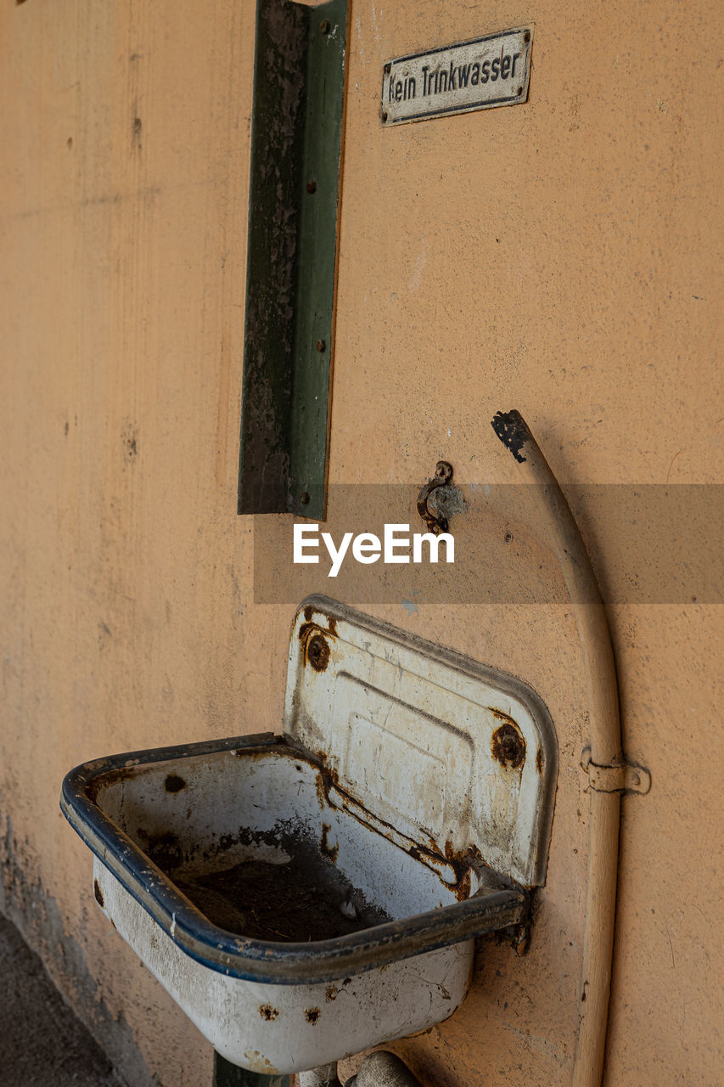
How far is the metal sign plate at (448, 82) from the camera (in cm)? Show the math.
Opposite edges: (382, 87), (530, 61)
Actual size ≈ 17.8 cm
Size in the image = √((530 − 382)² + (87 − 61)²) = 150 px
Focal length ≈ 970 px
Depth = focal length × actual size ÷ size in the image = 970 × 17.8 ÷ 150 = 115.1 cm
